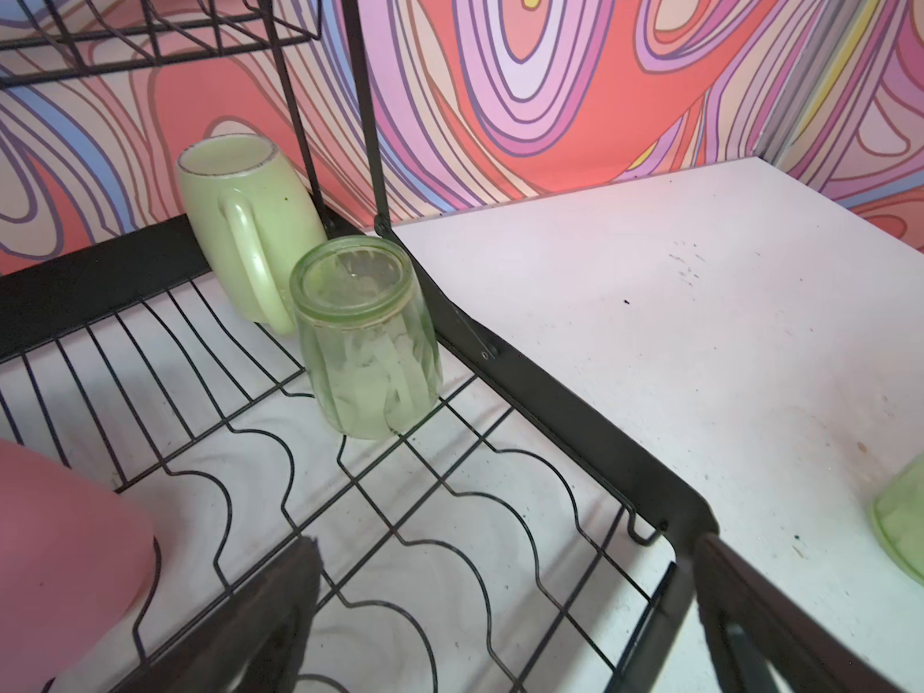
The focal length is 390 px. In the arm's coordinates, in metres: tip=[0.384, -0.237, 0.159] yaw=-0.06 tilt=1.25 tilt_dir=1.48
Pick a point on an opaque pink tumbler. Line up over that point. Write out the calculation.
Opaque pink tumbler: pixel (50, 544)
Going straight down, the gripper lands at: (483, 655)
Gap right in the image ≈ -0.167 m
Gap up in the image ≈ 0.025 m
Image right, in the arm's axes = (cos(yaw), sin(yaw)) = (cos(-0.06), sin(-0.06)) = (0.998, -0.060)
Image up, in the arm's axes = (-sin(yaw), cos(yaw)) = (0.060, 0.998)
Move = gap right · image right + gap up · image up = -0.167 · (0.998, -0.060) + 0.025 · (0.060, 0.998) = (-0.165, 0.035) m
Goal = tip + move = (0.384, -0.237) + (-0.165, 0.035) = (0.219, -0.202) m
Length of the move = √((-0.165)² + 0.035²) = 0.169 m
Lined up to begin with (within 0.02 m)? 0.169 ≥ 0.02, so no
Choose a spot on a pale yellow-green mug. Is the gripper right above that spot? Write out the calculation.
Pale yellow-green mug: pixel (246, 198)
Going straight down, the gripper lands at: (483, 655)
Gap right in the image ≈ -0.154 m
Gap up in the image ≈ 0.198 m
Image right, in the arm's axes = (cos(yaw), sin(yaw)) = (cos(-0.06), sin(-0.06)) = (0.998, -0.060)
Image up, in the arm's axes = (-sin(yaw), cos(yaw)) = (0.060, 0.998)
Move = gap right · image right + gap up · image up = -0.154 · (0.998, -0.060) + 0.198 · (0.060, 0.998) = (-0.142, 0.207) m
Goal = tip + move = (0.384, -0.237) + (-0.142, 0.207) = (0.242, -0.030) m
Length of the move = √((-0.142)² + 0.207²) = 0.251 m
Lined up (within 0.02 m)? 0.251 ≥ 0.02, so no
